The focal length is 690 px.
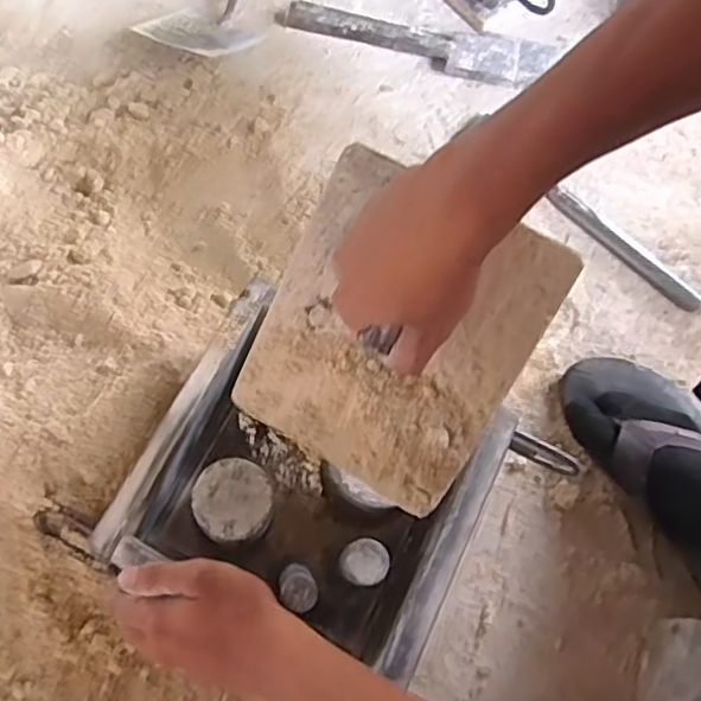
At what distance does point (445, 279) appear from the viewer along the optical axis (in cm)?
35.6

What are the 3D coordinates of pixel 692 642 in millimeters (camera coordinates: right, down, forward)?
(257, 220, 551)

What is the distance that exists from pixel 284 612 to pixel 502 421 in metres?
0.220

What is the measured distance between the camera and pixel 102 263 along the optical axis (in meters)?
0.623

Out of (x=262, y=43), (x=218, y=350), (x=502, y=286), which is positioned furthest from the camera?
(x=262, y=43)

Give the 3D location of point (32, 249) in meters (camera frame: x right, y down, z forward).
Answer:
(-0.295, -0.094, 0.618)

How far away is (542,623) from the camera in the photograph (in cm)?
61.8

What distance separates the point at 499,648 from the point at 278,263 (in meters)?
0.407

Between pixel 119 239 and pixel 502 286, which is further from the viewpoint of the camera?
pixel 119 239

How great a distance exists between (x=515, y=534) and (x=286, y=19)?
63.1 cm

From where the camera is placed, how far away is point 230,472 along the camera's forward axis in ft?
1.669

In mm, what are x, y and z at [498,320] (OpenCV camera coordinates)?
(94, -19, 447)

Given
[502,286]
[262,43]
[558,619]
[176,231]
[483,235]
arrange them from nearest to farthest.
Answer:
[483,235] < [502,286] < [558,619] < [176,231] < [262,43]

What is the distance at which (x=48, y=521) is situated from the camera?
0.533 meters

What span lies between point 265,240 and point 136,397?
23.7 cm

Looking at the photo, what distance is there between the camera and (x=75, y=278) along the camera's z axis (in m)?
0.597

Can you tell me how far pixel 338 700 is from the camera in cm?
36.6

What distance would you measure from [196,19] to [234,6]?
0.180ft

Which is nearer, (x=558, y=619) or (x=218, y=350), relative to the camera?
(x=218, y=350)

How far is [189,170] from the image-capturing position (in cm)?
73.5

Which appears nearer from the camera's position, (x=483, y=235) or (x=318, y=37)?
(x=483, y=235)

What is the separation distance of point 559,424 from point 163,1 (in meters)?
0.658

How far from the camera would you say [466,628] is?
24.05 inches
